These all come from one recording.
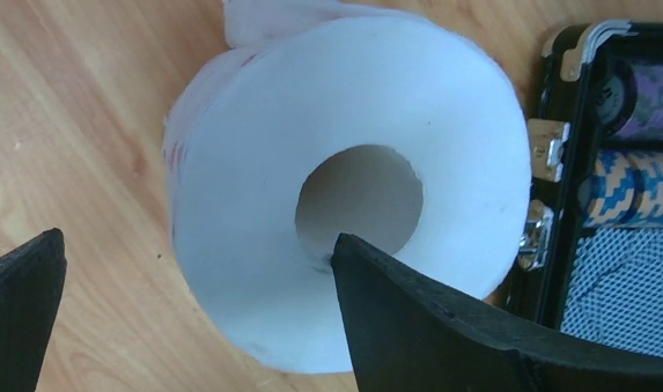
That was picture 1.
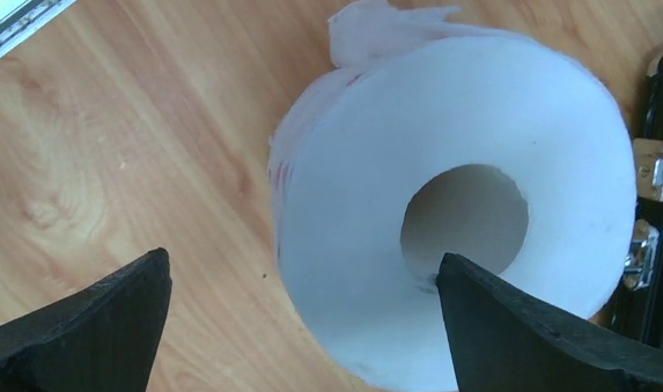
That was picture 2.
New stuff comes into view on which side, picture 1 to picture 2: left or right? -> Left.
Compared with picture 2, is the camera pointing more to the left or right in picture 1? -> Right.
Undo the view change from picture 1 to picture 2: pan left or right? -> Right.
